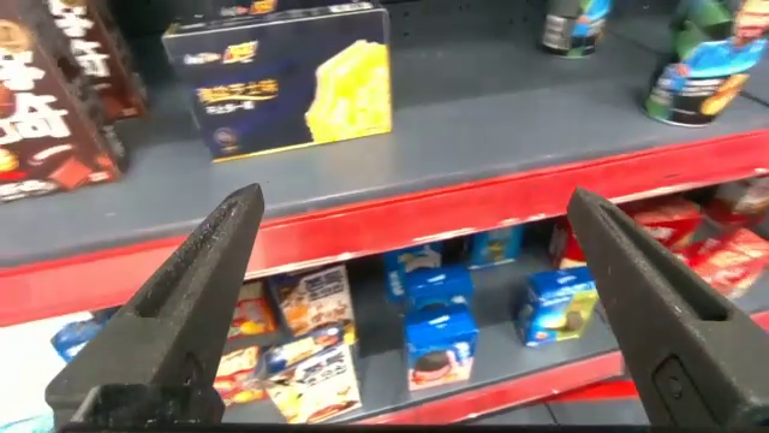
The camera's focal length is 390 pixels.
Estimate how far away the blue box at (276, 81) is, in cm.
29.1
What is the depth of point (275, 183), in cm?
29.5
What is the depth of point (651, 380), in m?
0.09
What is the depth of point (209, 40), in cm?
26.3
